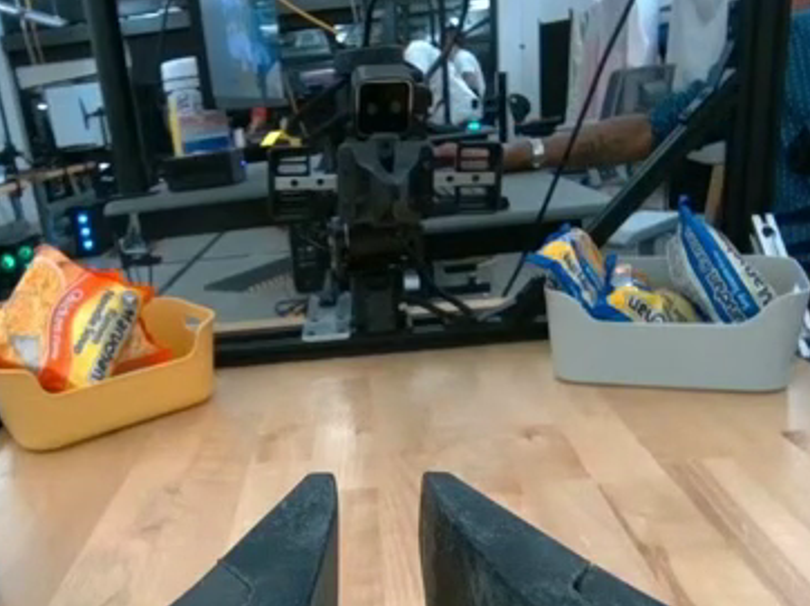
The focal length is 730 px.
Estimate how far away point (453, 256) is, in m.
1.066
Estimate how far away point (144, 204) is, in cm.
113.0
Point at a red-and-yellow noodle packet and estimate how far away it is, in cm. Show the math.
Pixel: (66, 332)
Opposite edges: (50, 391), (98, 272)
Apparent size = √((98 - 50)² + (391 - 272)²) = 128 px
True size ≈ 11.4 cm
Depth = focal length · true size / apparent size = 730 · 11.4 / 128 = 65.0 cm
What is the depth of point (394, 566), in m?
0.403
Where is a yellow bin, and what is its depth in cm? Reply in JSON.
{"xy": [50, 419], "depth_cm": 59.2}
